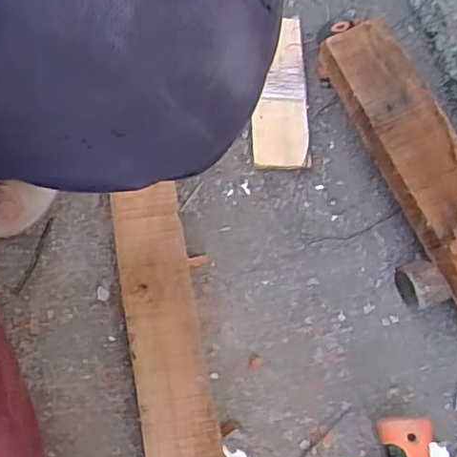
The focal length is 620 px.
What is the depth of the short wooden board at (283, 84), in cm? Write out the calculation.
Edges: (283, 19), (283, 169)
Physical size ≈ 14.6 cm
Size in pixels = 169 - 19 = 150 px
Distance from the camera = focal length × physical size / size in pixels = 620 × 14.6 / 150 = 60.3 cm
